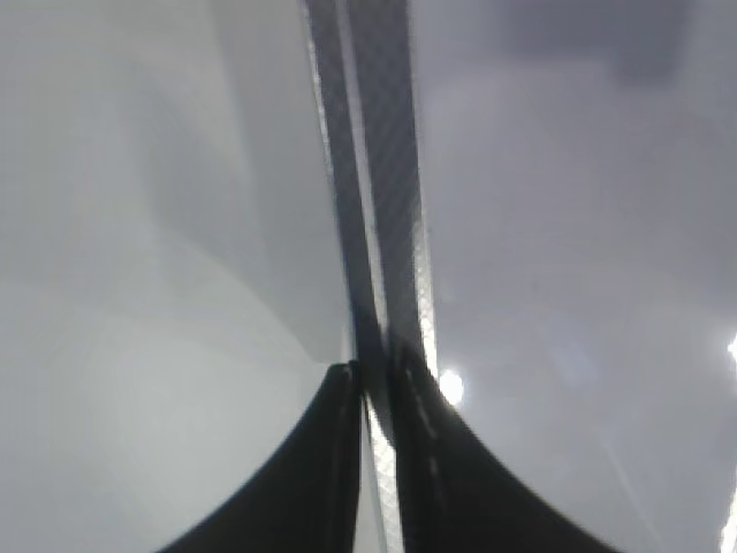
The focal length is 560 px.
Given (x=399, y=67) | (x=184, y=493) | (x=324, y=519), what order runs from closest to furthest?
(x=324, y=519) → (x=399, y=67) → (x=184, y=493)

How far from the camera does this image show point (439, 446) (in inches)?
3.34

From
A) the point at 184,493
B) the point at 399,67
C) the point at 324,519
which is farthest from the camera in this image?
the point at 184,493

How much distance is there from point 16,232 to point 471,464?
93 mm

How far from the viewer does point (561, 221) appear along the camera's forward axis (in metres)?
0.119

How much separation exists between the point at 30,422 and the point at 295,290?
68 millimetres

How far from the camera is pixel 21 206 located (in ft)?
0.352

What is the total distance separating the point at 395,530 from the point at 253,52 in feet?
0.390

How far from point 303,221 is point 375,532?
0.089 meters

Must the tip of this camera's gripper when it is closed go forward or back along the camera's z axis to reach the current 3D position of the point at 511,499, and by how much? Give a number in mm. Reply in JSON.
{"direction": "back", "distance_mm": 48}

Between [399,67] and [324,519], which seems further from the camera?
[399,67]

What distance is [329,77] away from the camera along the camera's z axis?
0.105 m

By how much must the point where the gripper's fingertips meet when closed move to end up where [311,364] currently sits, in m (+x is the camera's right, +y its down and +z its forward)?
(-0.016, -0.011, 0.011)

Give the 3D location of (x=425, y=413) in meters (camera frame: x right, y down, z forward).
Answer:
(0.009, 0.026, 0.095)

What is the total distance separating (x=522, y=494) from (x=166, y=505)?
0.345ft

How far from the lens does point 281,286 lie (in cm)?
12.1

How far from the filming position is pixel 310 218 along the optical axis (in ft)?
0.377

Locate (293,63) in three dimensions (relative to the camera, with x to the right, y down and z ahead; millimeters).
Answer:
(-14, -35, 103)

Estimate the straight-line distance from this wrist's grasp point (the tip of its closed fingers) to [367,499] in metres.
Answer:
0.038

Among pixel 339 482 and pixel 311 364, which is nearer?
pixel 339 482

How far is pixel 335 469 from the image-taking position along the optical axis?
0.260 feet

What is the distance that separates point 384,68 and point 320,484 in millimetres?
71

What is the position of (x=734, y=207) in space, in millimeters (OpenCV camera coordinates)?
(78, -11, 121)

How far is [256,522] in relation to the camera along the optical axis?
0.066 meters

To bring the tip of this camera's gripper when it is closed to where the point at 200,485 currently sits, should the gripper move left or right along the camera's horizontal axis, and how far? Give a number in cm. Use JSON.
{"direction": "left", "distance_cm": 4.5}

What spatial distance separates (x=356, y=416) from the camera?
0.096 metres

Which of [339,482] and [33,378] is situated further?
[33,378]
